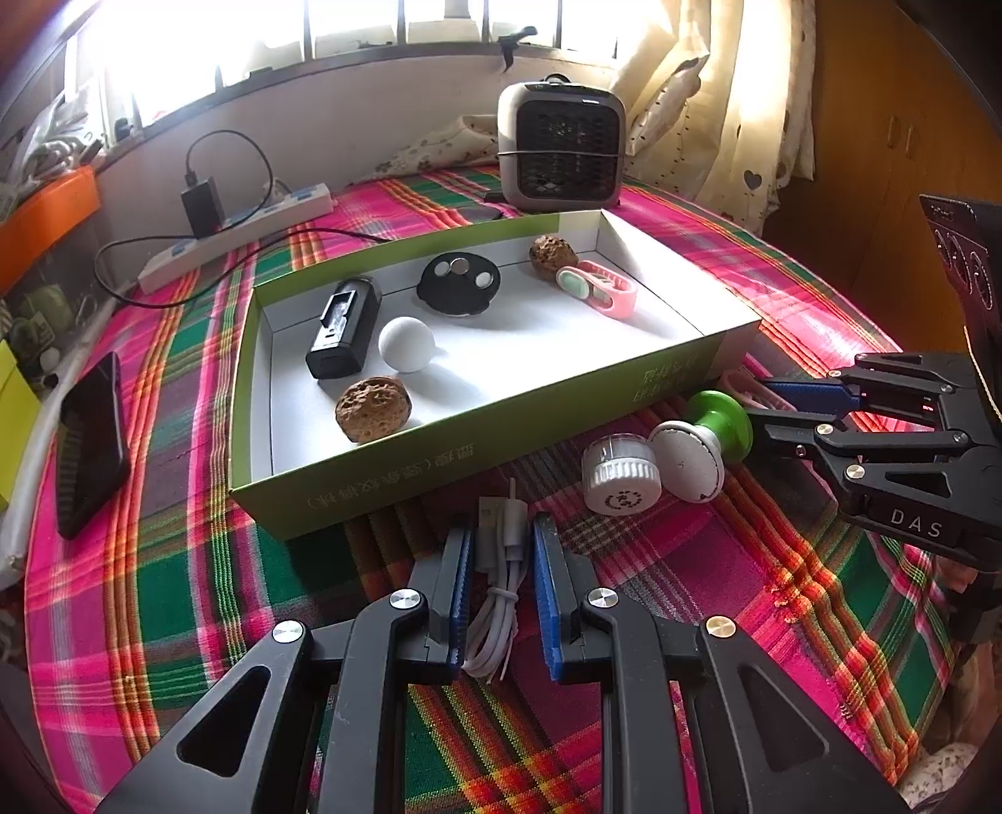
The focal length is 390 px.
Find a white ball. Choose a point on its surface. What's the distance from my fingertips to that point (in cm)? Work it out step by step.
Where the fingertips would meet: at (499, 526), depth ≈ 13.1 cm
White ball: at (408, 345), depth ≈ 16.7 cm
Forward = object depth - fingertip depth = 16.7 - 13.1 = 3.6 cm
Right of the fingertips ≈ -4.1 cm
Down from the fingertips ≈ -7.1 cm
Distance = sqrt(forward^2 + right^2 + down^2) = sqrt(3.6^2 + (-4.1)^2 + (-7.1)^2) = 9.0 cm
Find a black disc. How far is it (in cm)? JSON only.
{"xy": [459, 285], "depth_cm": 20.0}
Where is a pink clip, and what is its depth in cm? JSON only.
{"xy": [599, 292], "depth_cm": 21.0}
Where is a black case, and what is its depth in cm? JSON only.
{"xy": [345, 329], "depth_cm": 16.9}
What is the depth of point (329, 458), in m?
0.104
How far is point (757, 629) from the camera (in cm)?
10.1
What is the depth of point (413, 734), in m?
0.086
